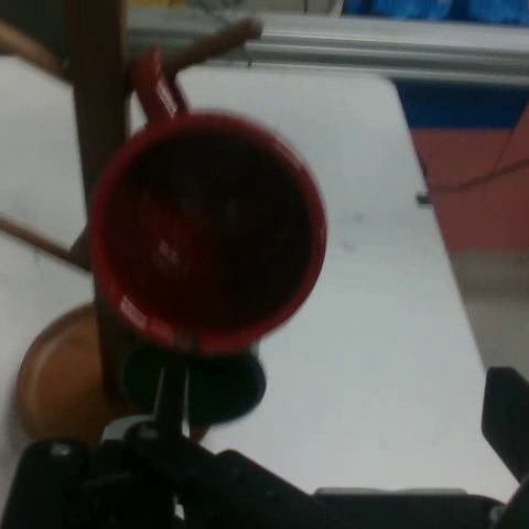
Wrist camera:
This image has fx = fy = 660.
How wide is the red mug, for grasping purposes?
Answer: 9.6 cm
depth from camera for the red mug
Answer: 35.6 cm
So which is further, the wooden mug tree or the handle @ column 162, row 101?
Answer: the wooden mug tree
